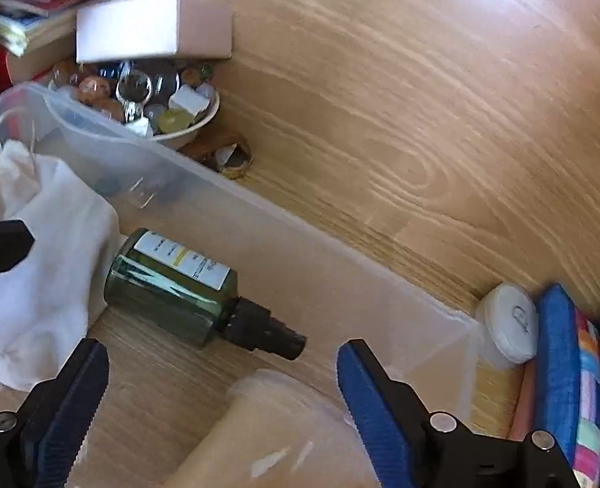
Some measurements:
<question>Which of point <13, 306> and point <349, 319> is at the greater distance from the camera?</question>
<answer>Point <349, 319> is deeper.</answer>
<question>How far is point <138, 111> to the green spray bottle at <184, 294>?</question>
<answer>Around 4.3 inches, point to point.</answer>
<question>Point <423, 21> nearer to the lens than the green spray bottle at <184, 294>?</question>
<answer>no</answer>
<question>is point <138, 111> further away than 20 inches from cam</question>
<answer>no</answer>
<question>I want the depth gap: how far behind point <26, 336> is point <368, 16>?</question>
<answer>Around 2.9 inches deeper.</answer>
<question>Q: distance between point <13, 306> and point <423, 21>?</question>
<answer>About 9.9 inches, straight-line.</answer>
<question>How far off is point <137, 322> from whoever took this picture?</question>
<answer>Estimated at 7.0 inches.</answer>
